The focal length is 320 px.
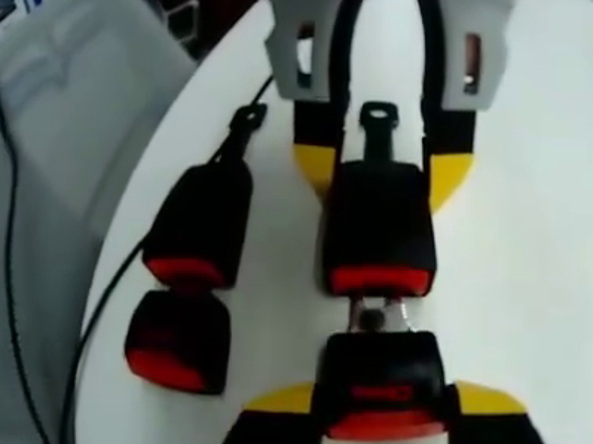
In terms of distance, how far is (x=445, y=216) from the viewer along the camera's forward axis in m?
0.17

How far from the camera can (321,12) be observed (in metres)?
0.10

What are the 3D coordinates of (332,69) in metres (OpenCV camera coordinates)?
(0.011, -0.062, 0.117)

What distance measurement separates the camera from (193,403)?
13.7 centimetres

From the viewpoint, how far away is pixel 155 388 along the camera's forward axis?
0.475 ft

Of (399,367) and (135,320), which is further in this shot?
(135,320)

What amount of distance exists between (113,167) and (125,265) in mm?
117

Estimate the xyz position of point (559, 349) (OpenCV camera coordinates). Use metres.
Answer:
(0.132, 0.066, 0.110)

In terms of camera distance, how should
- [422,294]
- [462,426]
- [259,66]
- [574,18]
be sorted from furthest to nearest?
[574,18] > [259,66] > [422,294] > [462,426]

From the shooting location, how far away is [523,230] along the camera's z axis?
5.95 inches

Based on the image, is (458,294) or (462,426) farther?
(458,294)

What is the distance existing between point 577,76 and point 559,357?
0.35 meters

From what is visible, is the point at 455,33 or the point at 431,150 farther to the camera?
the point at 431,150

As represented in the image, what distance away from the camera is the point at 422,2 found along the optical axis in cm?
9.5

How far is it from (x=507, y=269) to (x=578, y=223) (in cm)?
7.4

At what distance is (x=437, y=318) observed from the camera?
0.448 feet

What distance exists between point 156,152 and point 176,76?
12.0 centimetres

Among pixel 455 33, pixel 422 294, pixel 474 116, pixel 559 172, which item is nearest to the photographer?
pixel 455 33

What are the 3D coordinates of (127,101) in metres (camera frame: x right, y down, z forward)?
(-0.175, -0.119, 0.265)

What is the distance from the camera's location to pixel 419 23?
0.33 meters

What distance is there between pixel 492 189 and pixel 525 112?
0.11 m

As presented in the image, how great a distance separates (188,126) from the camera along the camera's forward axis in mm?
262

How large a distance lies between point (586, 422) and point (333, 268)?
159 millimetres
